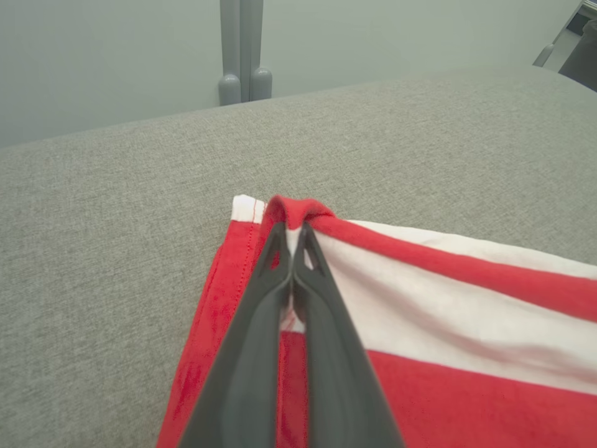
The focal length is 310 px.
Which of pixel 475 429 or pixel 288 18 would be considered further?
pixel 288 18

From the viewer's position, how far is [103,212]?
0.158 metres

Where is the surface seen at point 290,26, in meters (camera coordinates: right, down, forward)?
(-0.013, -0.336, 0.502)

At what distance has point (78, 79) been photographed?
39.7cm

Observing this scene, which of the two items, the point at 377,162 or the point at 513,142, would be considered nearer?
the point at 377,162

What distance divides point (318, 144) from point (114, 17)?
1.179 ft

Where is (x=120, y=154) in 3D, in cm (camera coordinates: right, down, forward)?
(-11.9, -4.7, 19.4)

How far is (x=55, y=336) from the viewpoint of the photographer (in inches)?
4.57

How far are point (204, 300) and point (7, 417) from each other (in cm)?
7.9

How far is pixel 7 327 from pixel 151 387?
2.62 inches

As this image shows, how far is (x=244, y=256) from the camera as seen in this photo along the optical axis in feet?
0.476

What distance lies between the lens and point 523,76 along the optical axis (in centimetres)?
38.4

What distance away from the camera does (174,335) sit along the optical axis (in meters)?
0.124

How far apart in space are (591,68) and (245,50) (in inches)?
41.30

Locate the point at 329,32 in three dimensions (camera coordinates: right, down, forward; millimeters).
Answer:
(57, -352, 545)

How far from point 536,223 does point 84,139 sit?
31.7 centimetres

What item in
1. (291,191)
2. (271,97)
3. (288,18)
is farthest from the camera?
(271,97)

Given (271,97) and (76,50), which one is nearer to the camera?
(76,50)

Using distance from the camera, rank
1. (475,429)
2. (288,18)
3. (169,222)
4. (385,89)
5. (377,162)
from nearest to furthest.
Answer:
1. (475,429)
2. (169,222)
3. (377,162)
4. (385,89)
5. (288,18)

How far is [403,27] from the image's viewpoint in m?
0.614

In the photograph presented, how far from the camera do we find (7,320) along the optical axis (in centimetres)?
11.7

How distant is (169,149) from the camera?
20.2 cm

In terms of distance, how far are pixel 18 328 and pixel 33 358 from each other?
0.016 meters
